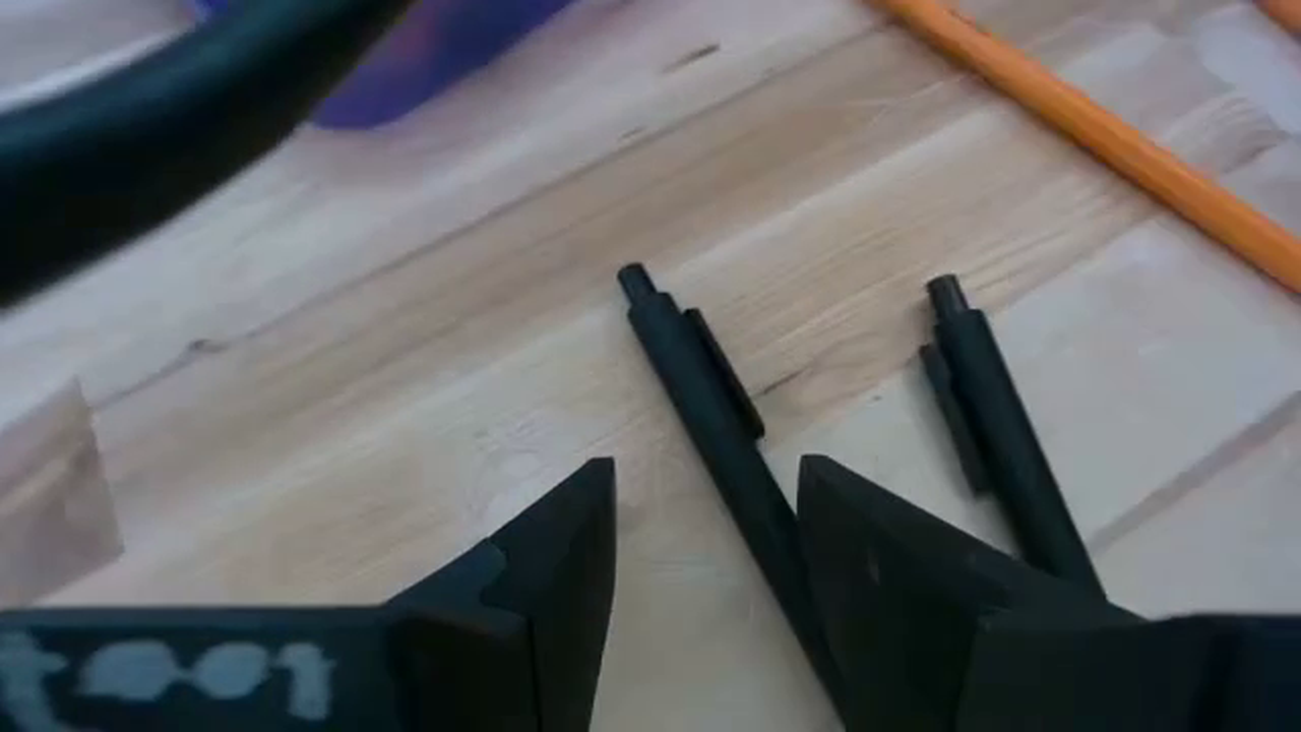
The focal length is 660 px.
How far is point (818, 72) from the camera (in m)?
0.166
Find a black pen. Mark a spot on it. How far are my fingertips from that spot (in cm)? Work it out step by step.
Where the fingertips would meet: at (716, 488), depth ≈ 11.0 cm
Black pen: at (1001, 454), depth ≈ 12.3 cm
Forward = object depth − fingertip depth = 12.3 − 11.0 = 1.3 cm
Right of the fingertips ≈ 5.5 cm
Down from the fingertips ≈ -0.4 cm
Total distance = √(forward² + right² + down²) = √(1.3² + 5.5² + (-0.4)²) = 5.7 cm
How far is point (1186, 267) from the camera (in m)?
0.142
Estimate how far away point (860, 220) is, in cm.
14.9
